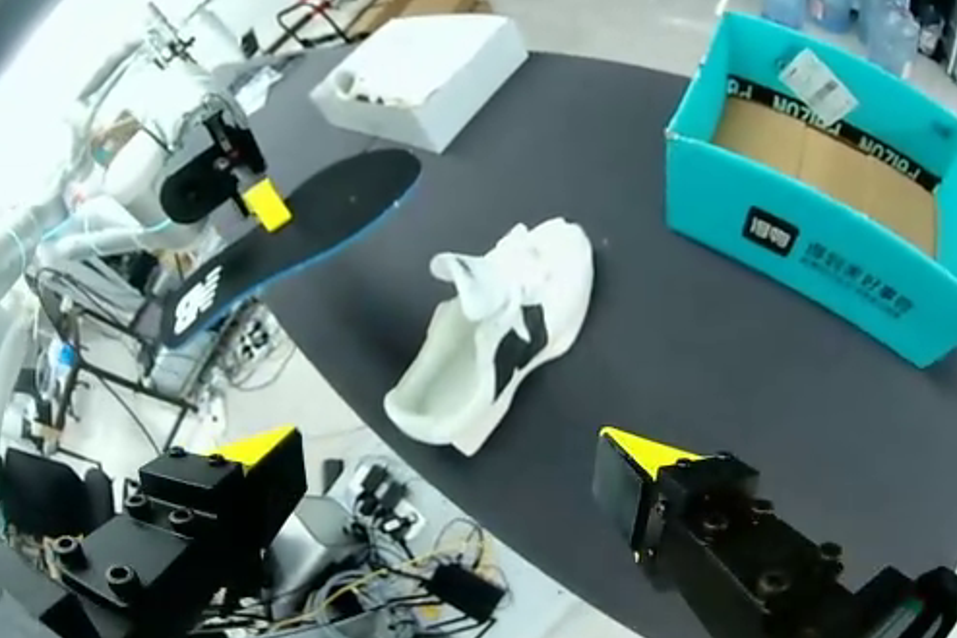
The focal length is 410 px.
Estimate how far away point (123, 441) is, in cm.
204.7
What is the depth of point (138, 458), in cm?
188.6
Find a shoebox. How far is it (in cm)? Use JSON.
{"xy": [417, 80], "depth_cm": 73.6}
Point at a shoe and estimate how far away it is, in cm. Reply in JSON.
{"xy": [516, 313], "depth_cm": 39.3}
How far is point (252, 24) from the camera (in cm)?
349.0
